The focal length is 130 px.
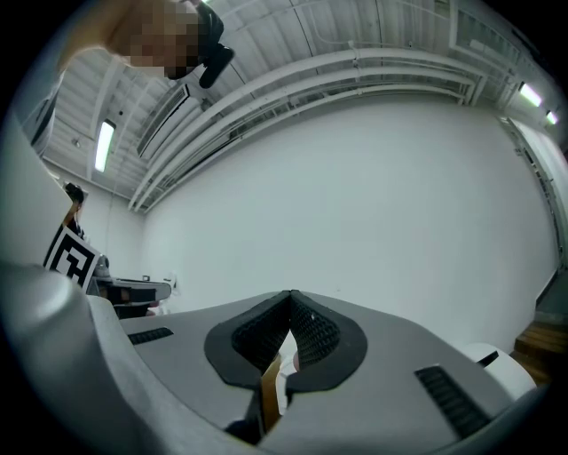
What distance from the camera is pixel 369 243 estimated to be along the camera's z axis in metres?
0.420

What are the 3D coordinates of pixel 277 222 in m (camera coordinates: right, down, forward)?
(-0.042, -0.021, 0.569)

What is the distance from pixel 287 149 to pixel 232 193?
1.258 feet

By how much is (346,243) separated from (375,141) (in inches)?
19.33

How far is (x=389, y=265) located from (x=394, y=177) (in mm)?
339

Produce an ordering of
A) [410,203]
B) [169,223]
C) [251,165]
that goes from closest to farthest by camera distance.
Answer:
[410,203], [251,165], [169,223]

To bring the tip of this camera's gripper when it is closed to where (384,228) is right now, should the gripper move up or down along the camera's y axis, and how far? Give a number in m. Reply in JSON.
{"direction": "up", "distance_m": 0.048}

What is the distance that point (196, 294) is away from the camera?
0.662 metres

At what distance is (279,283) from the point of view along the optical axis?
0.501 metres

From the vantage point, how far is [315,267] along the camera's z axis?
47.0 centimetres

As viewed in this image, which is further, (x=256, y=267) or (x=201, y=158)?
(x=201, y=158)

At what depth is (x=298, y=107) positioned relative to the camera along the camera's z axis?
23.93 inches

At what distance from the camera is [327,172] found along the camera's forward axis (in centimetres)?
53.9

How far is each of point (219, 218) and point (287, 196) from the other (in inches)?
16.23

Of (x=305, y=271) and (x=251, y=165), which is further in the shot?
(x=251, y=165)

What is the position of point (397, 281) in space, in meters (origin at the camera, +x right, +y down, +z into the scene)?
(0.362, 0.177, 0.352)

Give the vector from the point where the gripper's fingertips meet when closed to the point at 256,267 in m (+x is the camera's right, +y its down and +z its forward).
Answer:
(-0.124, 0.117, 0.451)

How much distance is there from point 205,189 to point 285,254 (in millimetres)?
744

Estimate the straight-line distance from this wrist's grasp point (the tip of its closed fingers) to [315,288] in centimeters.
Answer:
39.2

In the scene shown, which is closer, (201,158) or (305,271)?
(305,271)

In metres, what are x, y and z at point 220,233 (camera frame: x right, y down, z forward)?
(-0.362, 0.031, 0.683)

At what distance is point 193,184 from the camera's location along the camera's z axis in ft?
3.026

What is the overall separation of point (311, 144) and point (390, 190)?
16.78 inches

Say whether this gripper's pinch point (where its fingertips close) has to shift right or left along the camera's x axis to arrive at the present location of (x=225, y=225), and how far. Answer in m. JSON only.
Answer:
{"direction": "left", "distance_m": 0.322}

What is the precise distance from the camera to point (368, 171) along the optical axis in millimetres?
474

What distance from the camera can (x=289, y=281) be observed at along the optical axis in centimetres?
48.9

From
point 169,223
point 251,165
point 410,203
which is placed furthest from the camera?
point 169,223
